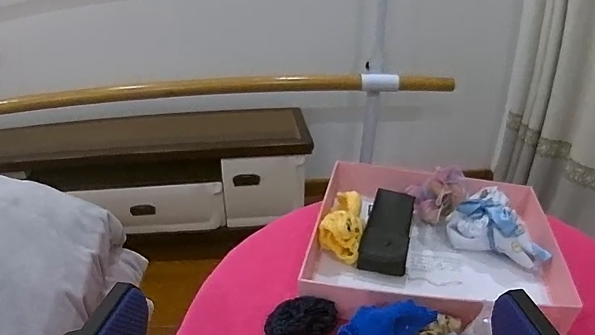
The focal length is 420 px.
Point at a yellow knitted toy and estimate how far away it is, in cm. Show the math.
Location: (340, 230)
Edge pixels: (320, 221), (362, 230)
Size in pixels = sqrt((362 - 320)^2 + (230 - 221)^2) = 43 px
Real size: about 5.6 cm
Depth = focal length * real size / size in pixels = 420 * 5.6 / 43 = 54.7 cm
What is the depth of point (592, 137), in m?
1.235
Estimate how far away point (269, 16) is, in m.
1.533
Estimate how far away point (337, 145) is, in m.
1.874
